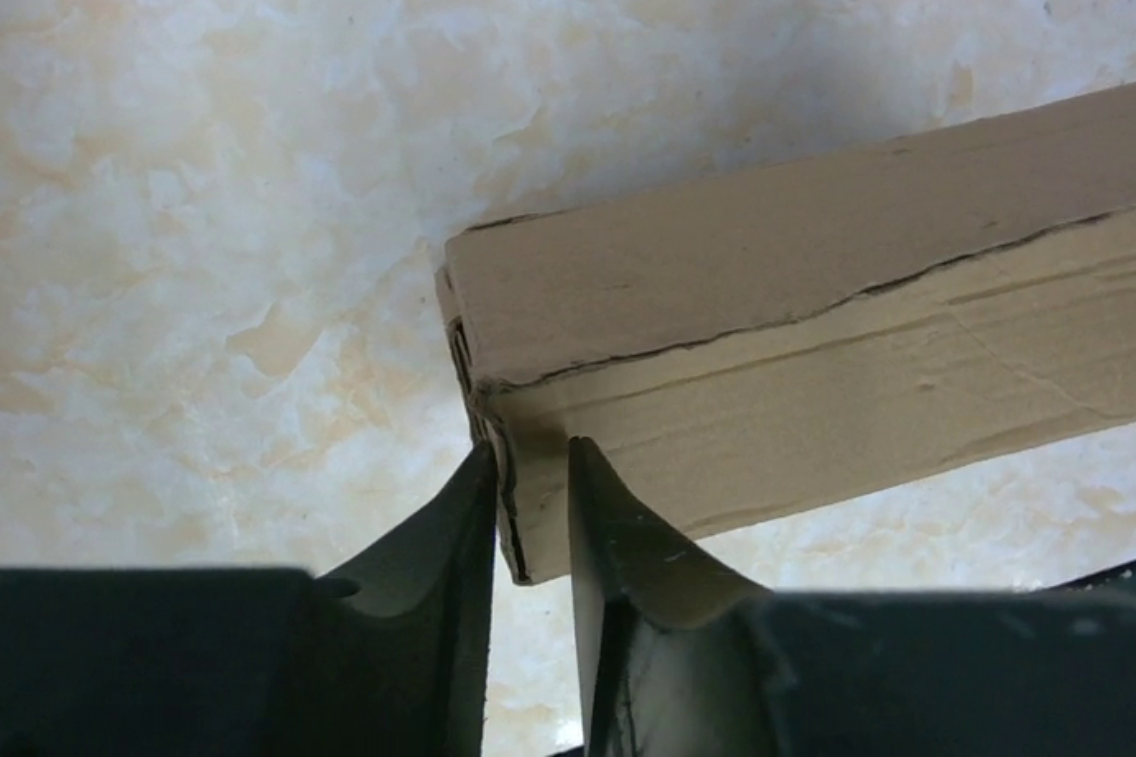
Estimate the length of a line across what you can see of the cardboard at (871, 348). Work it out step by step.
Physical span ≈ 8.7 cm
Edge pixels: (824, 157), (904, 480)
Apparent span = √((904 − 824)² + (480 − 157)²) = 333 px
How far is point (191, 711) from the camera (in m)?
0.030
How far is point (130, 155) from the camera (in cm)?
30.0
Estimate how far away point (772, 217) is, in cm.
17.4
